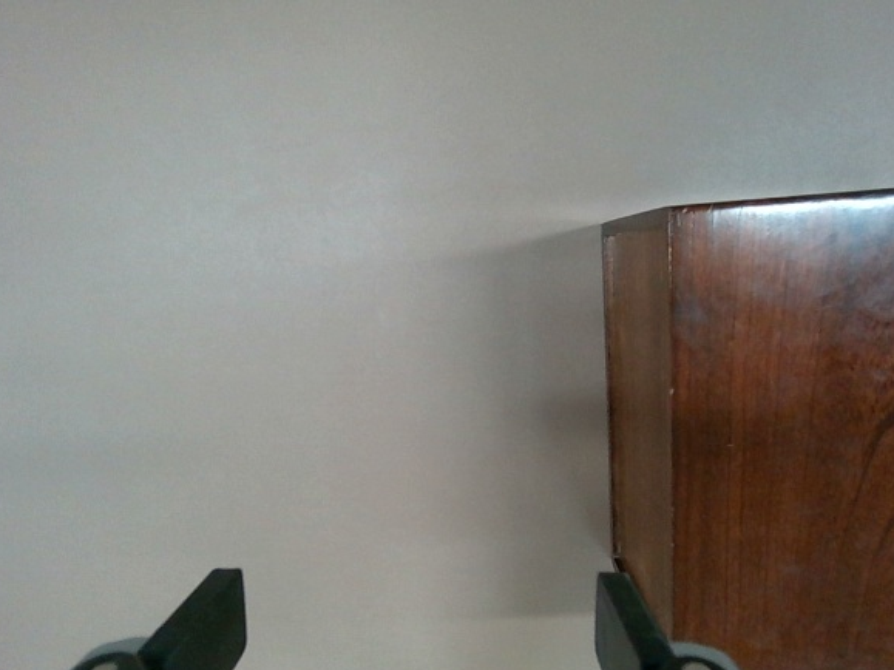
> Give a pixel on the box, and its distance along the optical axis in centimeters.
<792, 448>, 38 cm
